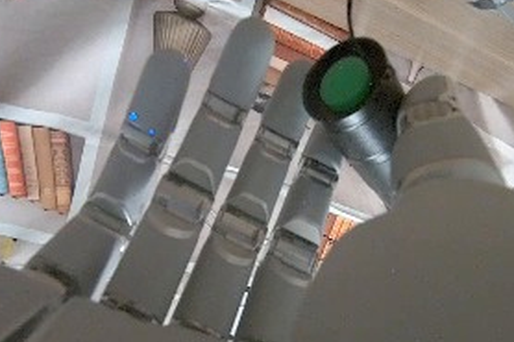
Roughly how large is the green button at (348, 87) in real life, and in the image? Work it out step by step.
True span: about 1.4 cm
Endpoints: (330, 69), (363, 101)
Span in pixels = sqrt((363 - 330)^2 + (101 - 69)^2) = 46 px
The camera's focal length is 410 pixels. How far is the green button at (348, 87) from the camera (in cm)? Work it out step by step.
Distance from the camera = focal length * true span / span in pixels = 410 * 1.4 / 46 = 12.5 cm
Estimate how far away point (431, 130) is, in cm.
9.7
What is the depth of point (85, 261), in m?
0.107
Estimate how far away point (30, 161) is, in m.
0.557
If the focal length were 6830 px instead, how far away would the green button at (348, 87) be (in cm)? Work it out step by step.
Distance from the camera = focal length * true span / span in pixels = 6830 * 1.4 / 46 = 207.9 cm
